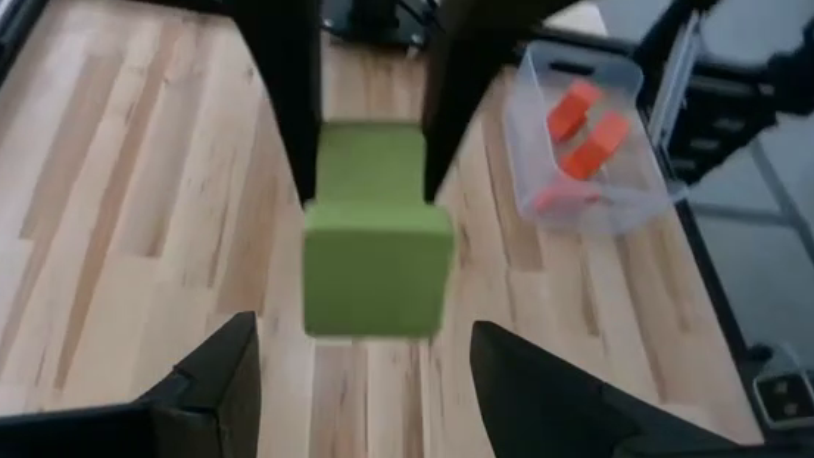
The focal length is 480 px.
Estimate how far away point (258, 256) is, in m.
0.420
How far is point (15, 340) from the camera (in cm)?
34.9
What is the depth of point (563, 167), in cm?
51.7
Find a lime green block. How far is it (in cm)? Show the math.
Pixel: (379, 236)
Edges: (305, 230), (452, 230)
Size in pixels = 452 - 305 = 147 px
True size ≈ 2.8 cm
Depth = focal length * true size / size in pixels = 480 * 2.8 / 147 = 9.1 cm
